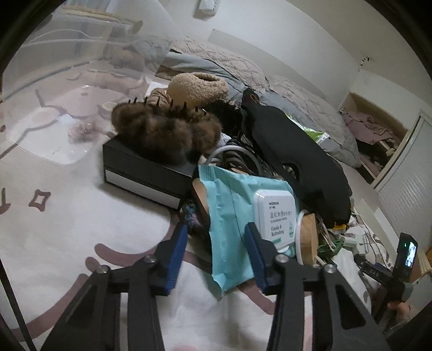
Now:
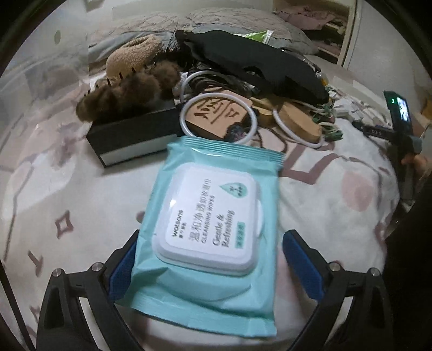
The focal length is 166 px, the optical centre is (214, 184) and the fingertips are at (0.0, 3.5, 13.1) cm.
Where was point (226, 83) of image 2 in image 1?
[256, 172]
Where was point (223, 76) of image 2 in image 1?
[256, 162]
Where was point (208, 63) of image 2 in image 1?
[251, 140]
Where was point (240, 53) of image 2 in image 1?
[286, 146]
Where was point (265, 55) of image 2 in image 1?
[309, 157]
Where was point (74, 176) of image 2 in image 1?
[77, 164]
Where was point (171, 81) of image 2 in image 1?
[203, 146]
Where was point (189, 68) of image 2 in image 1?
[234, 135]
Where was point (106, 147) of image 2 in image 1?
[113, 167]
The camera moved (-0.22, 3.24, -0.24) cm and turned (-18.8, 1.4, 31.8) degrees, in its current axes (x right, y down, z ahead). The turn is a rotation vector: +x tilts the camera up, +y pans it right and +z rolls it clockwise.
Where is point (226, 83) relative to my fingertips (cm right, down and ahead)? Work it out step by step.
Same point in image 1: (256, 172)
Lens distortion: too large to triangulate
Depth by eye ≈ 19.5 cm
Right of the camera ≈ 1.7 cm
Down from the camera ≈ -13.8 cm
Offset = (right, down, depth) - fingertips = (1.7, -13.8, 19.5) - (0.0, 3.5, 13.1) = (1.7, -17.3, 6.4) cm
Between the fingers? no
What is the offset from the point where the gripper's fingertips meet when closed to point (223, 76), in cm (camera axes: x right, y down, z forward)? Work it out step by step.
Same point in image 1: (256, 162)
Lens distortion: too large to triangulate
Depth by eye ≈ 19.3 cm
Right of the camera ≈ 1.2 cm
Down from the camera ≈ -14.9 cm
Offset = (right, down, depth) - fingertips = (1.2, -14.9, 19.3) - (0.0, 3.5, 13.1) = (1.2, -18.4, 6.2) cm
Between the fingers? no
